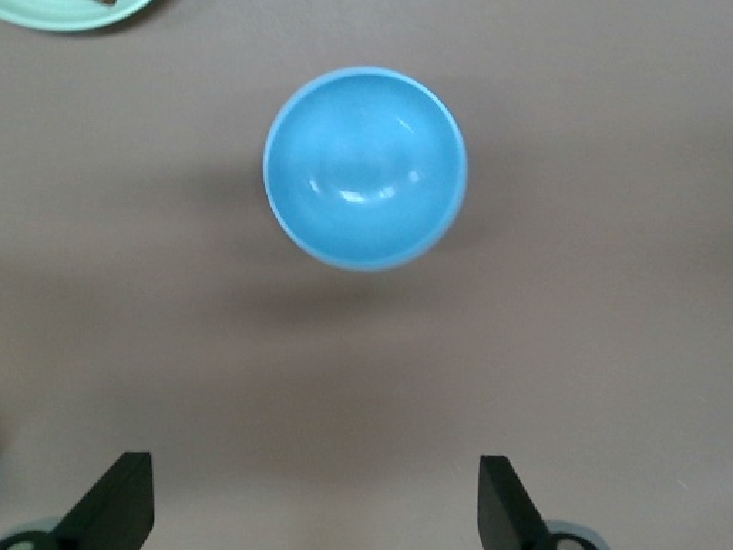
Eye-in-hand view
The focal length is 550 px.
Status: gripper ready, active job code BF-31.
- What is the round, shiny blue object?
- A bowl
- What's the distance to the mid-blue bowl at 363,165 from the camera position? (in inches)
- 15.8 in.
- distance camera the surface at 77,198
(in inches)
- 16.1 in.
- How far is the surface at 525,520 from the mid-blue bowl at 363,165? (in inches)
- 12.3 in.
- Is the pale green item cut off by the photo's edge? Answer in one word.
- Yes
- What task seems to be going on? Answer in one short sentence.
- A gripper seems to be positioned to handle dishes on a table.
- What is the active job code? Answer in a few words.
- BF-31
